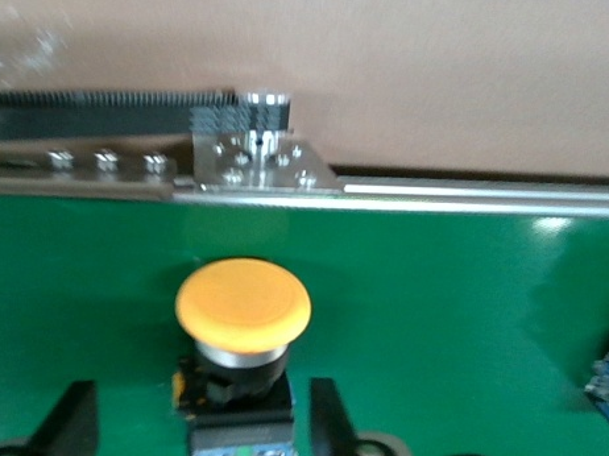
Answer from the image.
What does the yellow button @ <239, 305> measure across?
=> 0.041 metres.
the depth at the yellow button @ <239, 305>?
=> 0.158 metres.
